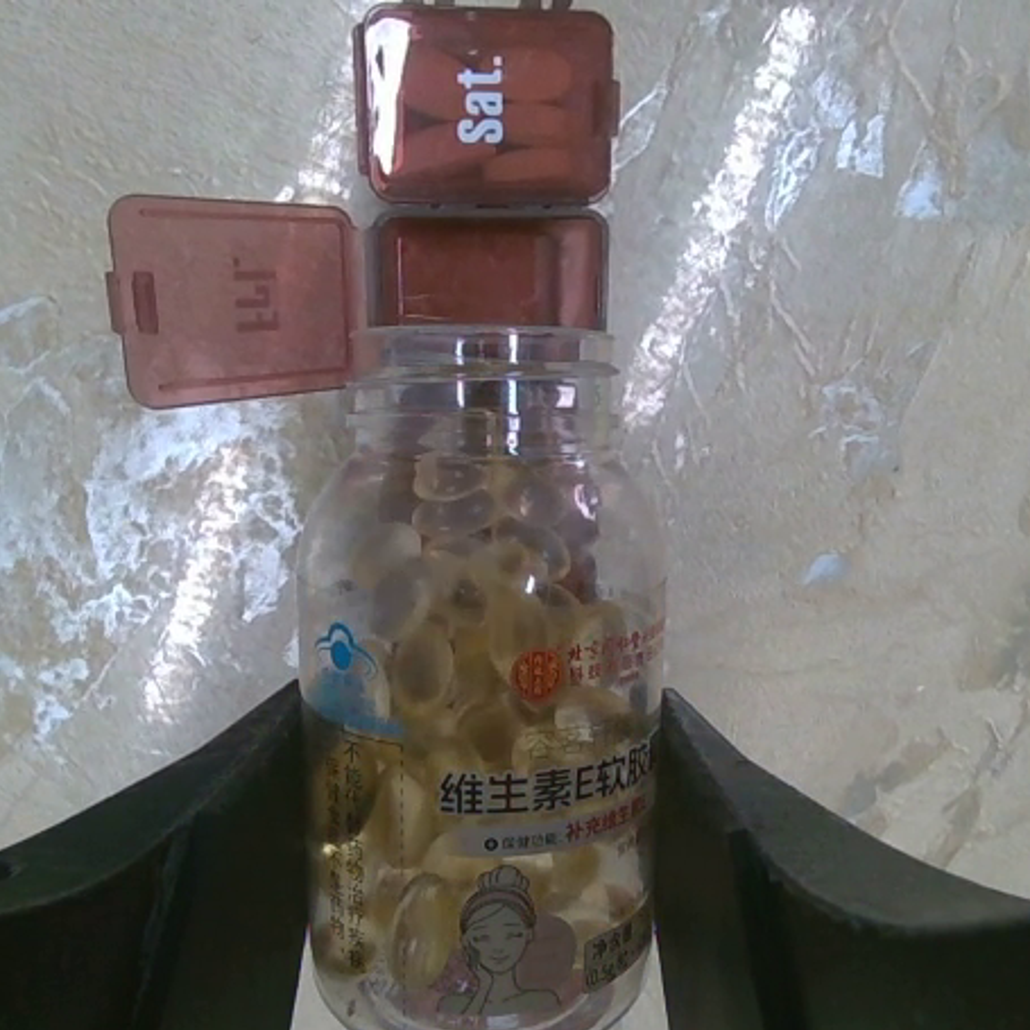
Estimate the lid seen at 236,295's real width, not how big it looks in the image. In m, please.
roughly 0.027 m
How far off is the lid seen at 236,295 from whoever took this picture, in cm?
Maybe 12.6 cm.
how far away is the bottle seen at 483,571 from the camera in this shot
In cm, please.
Somewhere near 10.4 cm.
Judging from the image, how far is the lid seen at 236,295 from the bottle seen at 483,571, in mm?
About 58 mm apart.
